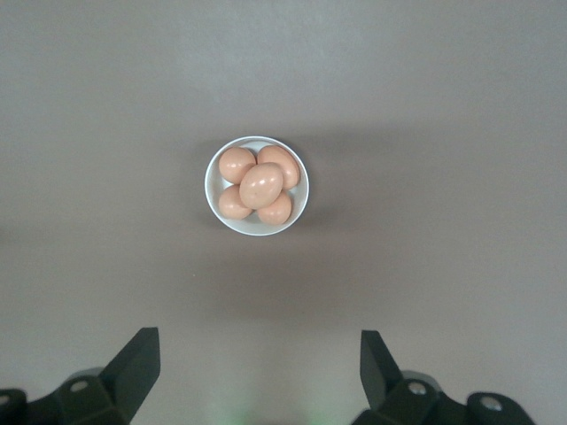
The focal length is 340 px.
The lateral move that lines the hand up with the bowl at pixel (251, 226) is 1 inch to the left.
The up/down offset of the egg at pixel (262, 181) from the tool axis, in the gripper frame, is 3 inches up.
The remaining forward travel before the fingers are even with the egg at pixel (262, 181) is 8 inches.
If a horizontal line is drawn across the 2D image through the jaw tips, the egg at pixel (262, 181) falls above it.
